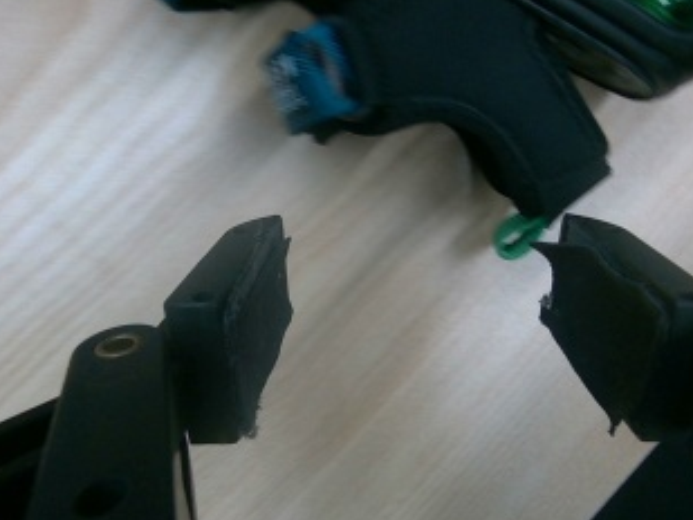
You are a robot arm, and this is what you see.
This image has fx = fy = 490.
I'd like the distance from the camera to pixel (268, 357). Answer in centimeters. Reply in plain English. It's roughly 9.5 centimeters from the lens.
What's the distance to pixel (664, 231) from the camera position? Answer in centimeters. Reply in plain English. It's 16.6 centimeters away.
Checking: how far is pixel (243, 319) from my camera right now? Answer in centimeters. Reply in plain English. That's 8.2 centimeters.
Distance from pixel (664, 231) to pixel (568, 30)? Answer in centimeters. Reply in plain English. The distance is about 8.7 centimeters.
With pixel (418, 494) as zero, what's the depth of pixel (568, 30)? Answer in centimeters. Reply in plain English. Close to -4.2 centimeters.
